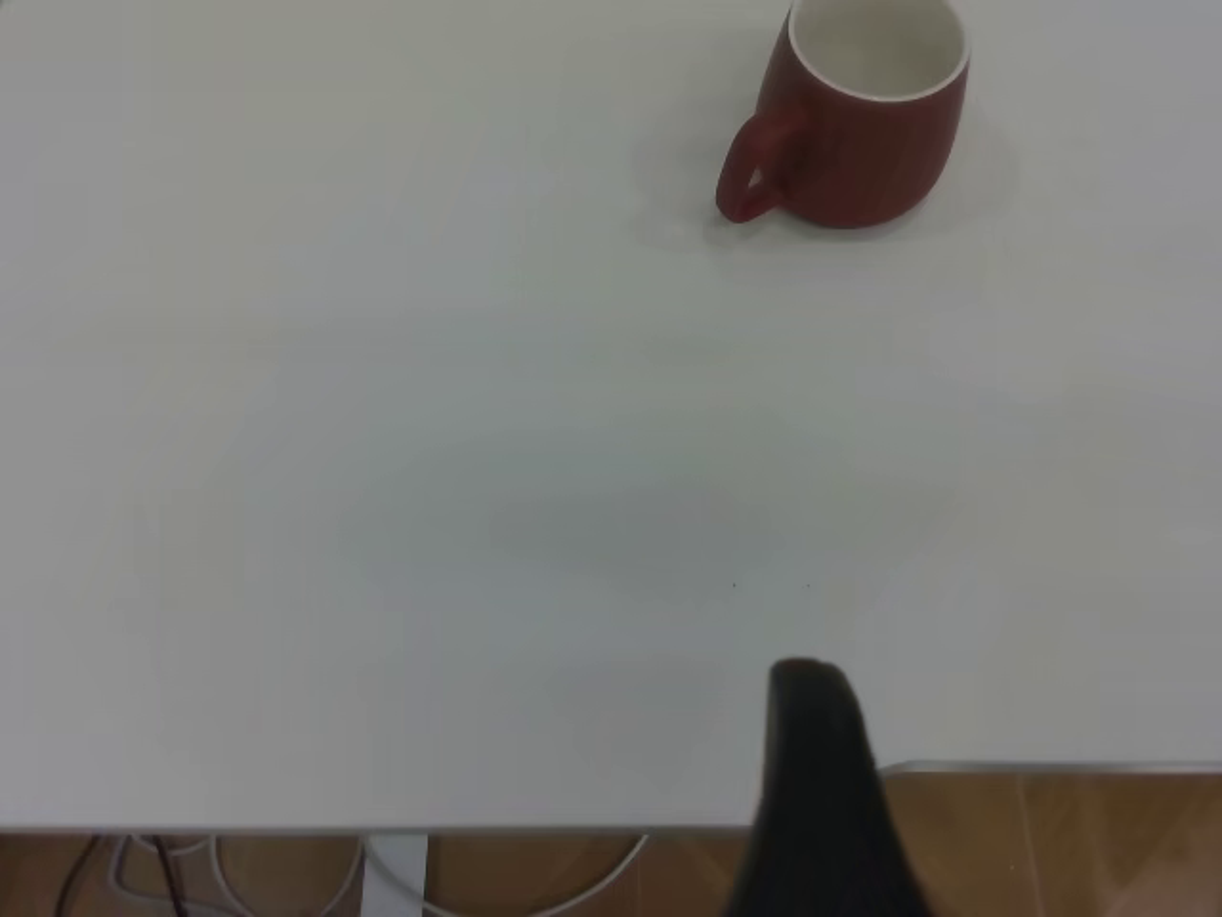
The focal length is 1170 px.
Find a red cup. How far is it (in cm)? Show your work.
Location: (846, 138)
Edges: (756, 108), (958, 116)
Apparent size = √((958 - 756)² + (116 - 108)²) = 202 px
Physical size ≈ 8.8 cm
Distance = focal length × physical size / apparent size = 1170 × 8.8 / 202 = 51.0 cm
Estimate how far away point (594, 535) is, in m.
0.49
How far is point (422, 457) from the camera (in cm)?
50.8
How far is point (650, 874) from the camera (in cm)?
123.8
